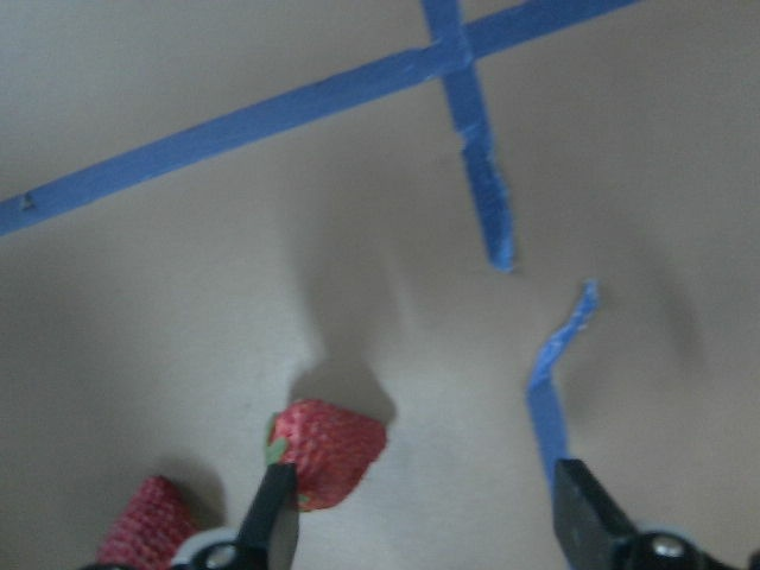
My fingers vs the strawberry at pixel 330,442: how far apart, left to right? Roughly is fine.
3 centimetres left

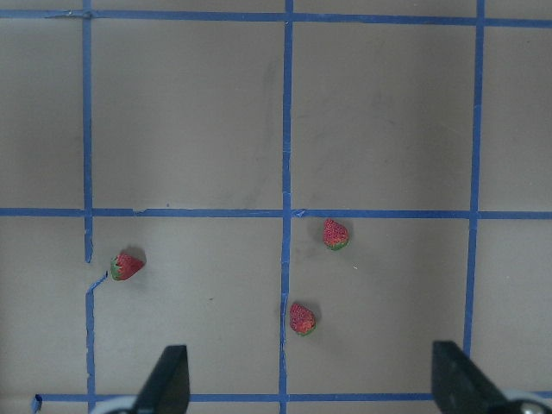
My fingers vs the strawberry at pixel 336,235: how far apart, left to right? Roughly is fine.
6 centimetres right

